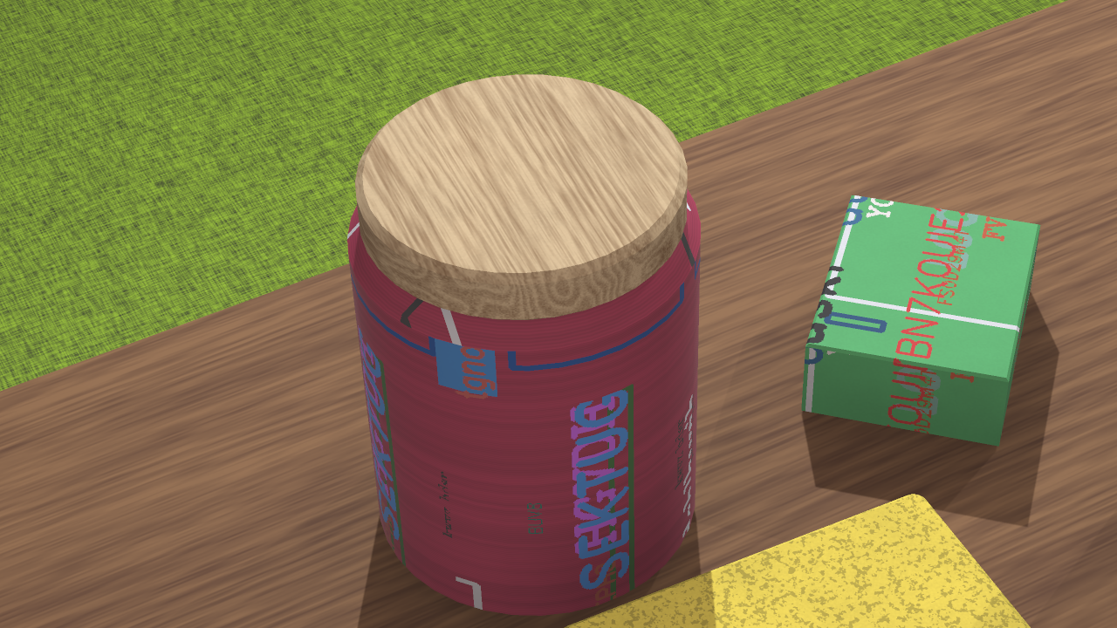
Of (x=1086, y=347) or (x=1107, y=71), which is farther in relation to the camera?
(x=1107, y=71)

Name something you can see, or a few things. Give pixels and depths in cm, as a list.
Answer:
- box (921, 319): 64.4 cm

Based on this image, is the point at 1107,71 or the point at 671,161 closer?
the point at 671,161

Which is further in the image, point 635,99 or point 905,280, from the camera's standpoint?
point 635,99

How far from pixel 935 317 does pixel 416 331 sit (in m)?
0.181

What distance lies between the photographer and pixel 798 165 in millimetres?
743

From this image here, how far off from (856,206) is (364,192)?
19.8cm

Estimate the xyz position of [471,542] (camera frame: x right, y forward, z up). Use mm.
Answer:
(-23, 579, -60)

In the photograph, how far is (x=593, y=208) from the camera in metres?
0.536

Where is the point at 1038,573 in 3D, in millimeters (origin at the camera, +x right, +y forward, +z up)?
(132, 608, -71)

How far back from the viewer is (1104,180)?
0.732 meters

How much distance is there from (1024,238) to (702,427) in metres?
0.114

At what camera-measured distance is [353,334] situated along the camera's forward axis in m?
0.687

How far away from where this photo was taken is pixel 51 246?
2.096 metres

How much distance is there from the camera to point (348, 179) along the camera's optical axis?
2159 millimetres

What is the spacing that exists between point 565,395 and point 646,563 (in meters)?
0.077

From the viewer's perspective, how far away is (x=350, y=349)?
2.237 feet

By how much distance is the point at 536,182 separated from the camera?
1.783ft
